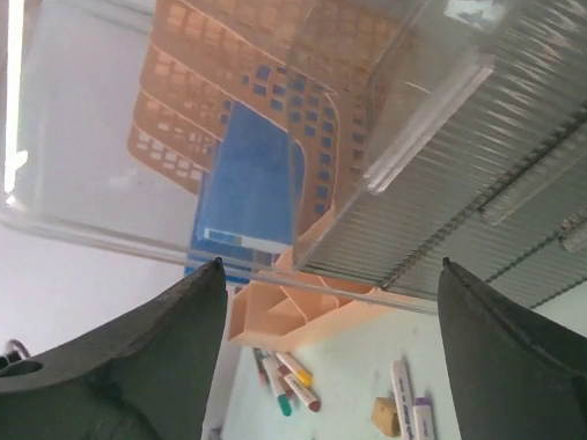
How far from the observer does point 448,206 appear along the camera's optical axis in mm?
206

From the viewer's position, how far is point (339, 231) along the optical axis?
22.6 cm

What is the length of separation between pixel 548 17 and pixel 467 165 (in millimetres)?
62

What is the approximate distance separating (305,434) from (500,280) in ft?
1.314

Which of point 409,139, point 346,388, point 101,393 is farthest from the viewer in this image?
point 346,388

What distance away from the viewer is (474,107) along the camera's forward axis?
6.33 inches

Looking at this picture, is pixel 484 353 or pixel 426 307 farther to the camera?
pixel 426 307

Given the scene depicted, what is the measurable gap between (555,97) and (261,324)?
503 mm

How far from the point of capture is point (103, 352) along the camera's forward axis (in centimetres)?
8.2

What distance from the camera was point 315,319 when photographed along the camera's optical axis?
538 mm

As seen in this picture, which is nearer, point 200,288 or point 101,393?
point 101,393

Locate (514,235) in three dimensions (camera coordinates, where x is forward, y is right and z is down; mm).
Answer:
(223, 103, 7)

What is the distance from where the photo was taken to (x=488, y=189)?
0.196 m

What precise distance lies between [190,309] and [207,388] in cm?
2.7

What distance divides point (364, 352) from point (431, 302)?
23.2 centimetres

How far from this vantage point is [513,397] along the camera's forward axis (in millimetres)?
83

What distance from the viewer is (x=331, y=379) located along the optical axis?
552 millimetres

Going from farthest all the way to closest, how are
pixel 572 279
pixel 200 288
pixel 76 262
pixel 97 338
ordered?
pixel 76 262 → pixel 572 279 → pixel 200 288 → pixel 97 338

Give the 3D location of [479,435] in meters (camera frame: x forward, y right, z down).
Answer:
(0.102, 0.039, 0.046)

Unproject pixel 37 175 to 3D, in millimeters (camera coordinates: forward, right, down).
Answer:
(224, -109, -19)

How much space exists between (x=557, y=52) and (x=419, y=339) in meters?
0.312

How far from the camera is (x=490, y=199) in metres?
0.201
